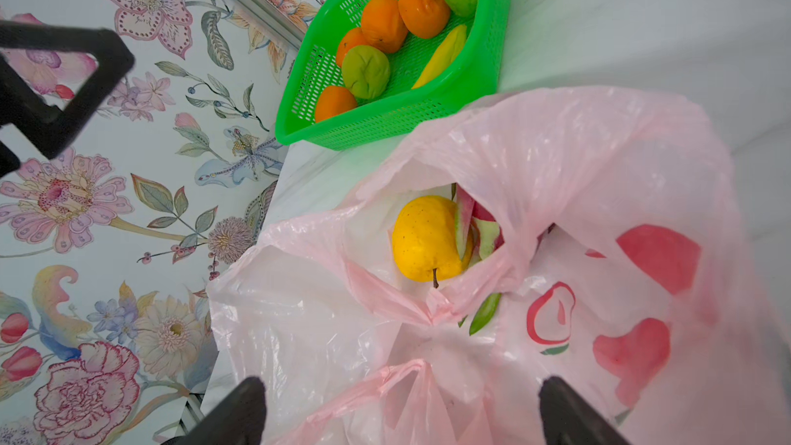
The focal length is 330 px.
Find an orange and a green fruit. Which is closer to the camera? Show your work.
Orange: at (421, 5), depth ~ 42.7 cm
Green fruit: at (366, 68), depth ~ 48.5 cm
Depths: 42.7 < 48.5
Closer: orange
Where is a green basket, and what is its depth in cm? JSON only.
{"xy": [470, 84], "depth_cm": 32.0}
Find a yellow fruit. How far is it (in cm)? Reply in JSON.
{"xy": [425, 227], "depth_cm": 28.9}
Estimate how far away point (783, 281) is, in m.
0.18
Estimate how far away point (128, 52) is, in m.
0.16
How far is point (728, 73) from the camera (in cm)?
23.3
